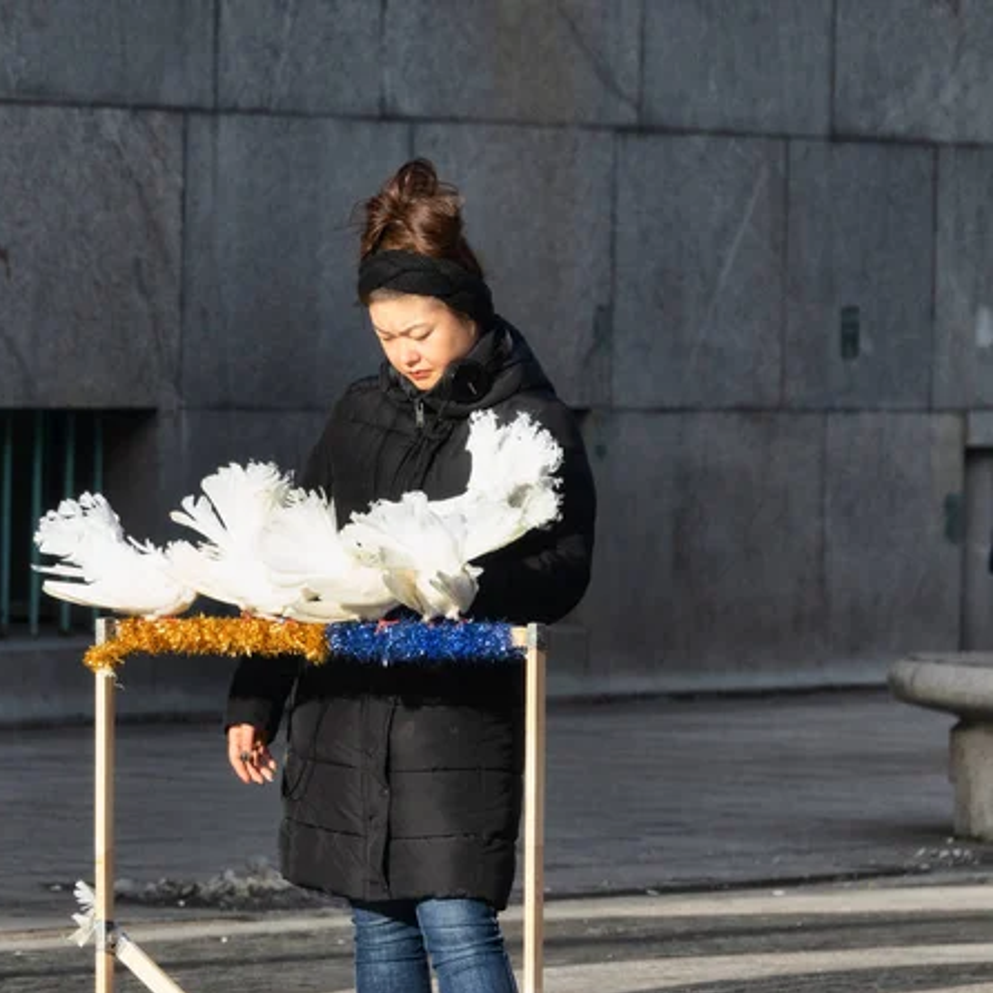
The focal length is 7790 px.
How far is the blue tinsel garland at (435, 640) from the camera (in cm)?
1346.9
